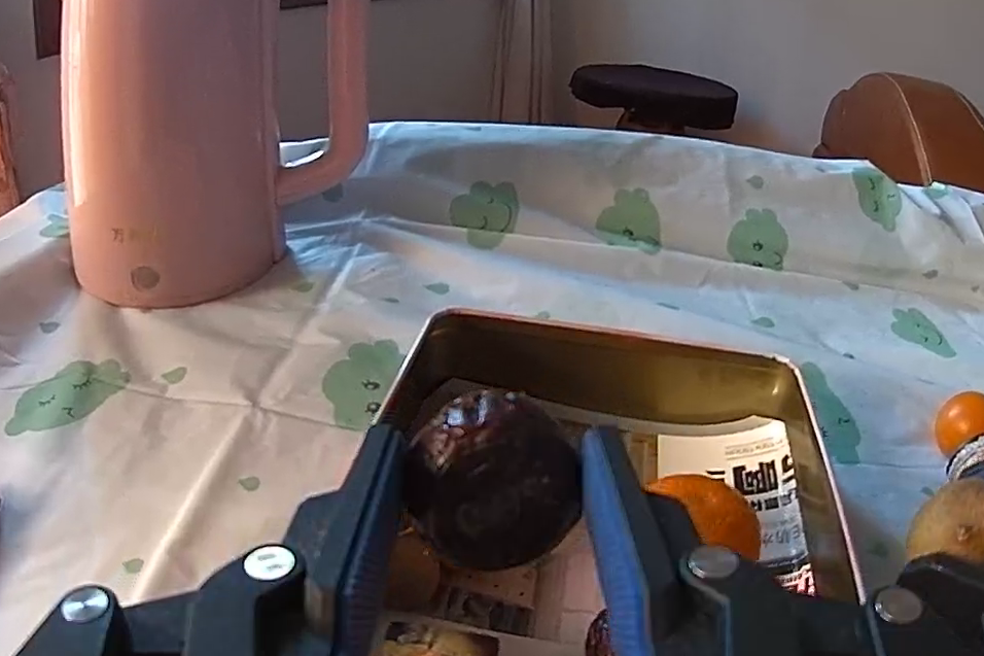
Which of these is tinier in real life, the kettle at [175, 177] or the dark round fruit at [495, 488]? dark round fruit
What should the robot do to move the dark round fruit at [495, 488] to where the kettle at [175, 177] is? Give the distances along the camera's left/right, up/down and forward/back. In m, please. left 0.168 / up 0.095 / forward 0.189
Imagine sliding the kiwi at [970, 521] to where the dark round fruit at [495, 488] is: how far left/right, up/down and forward/back does it go, by the camera's axes? In m, please. left 0.092 / up 0.009 / forward 0.022
